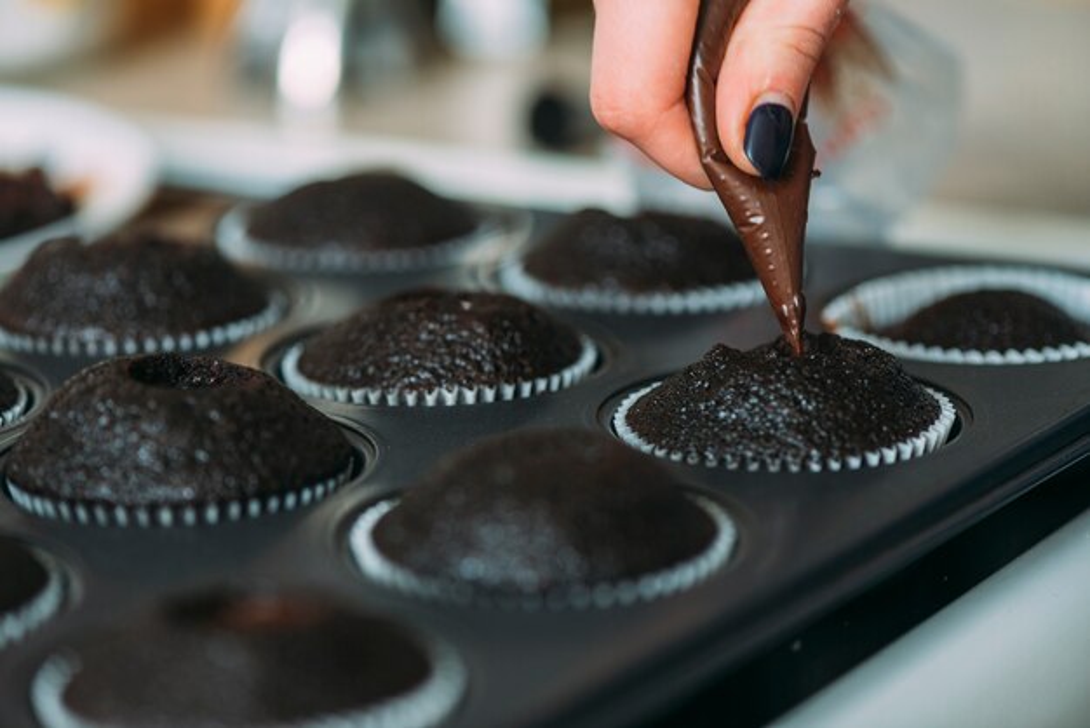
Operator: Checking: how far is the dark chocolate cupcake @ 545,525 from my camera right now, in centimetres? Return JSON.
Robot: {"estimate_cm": 50.6}
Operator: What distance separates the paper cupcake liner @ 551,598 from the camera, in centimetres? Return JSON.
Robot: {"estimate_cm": 49.9}
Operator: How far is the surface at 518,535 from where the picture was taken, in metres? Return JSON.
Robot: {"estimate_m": 0.505}
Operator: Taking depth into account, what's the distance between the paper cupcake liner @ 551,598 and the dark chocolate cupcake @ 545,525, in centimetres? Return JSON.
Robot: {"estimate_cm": 1.4}
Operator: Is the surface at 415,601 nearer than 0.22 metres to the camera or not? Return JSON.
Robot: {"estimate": false}
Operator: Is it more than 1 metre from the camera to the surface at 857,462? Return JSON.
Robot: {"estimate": false}
